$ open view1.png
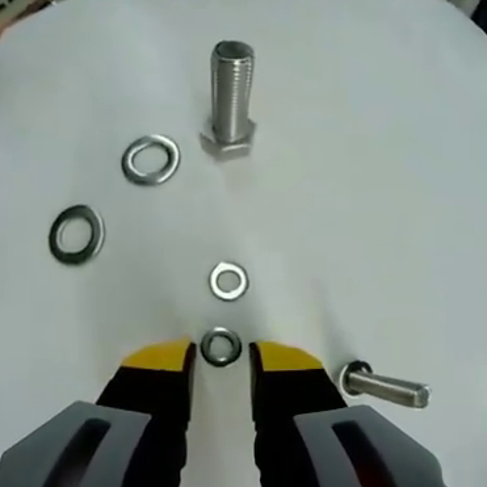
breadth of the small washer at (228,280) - 1.9 cm
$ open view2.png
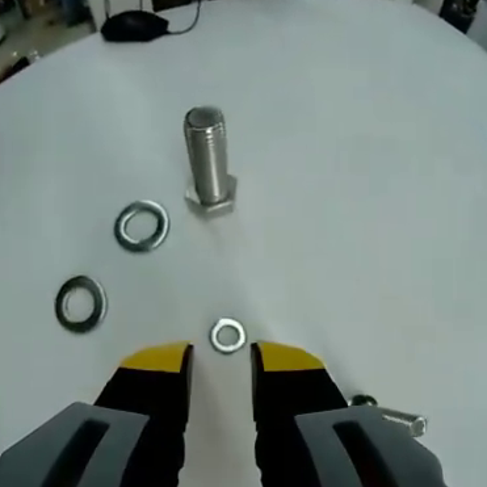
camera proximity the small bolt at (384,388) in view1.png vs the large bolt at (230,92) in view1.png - the small bolt
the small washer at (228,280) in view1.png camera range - 13.5 cm
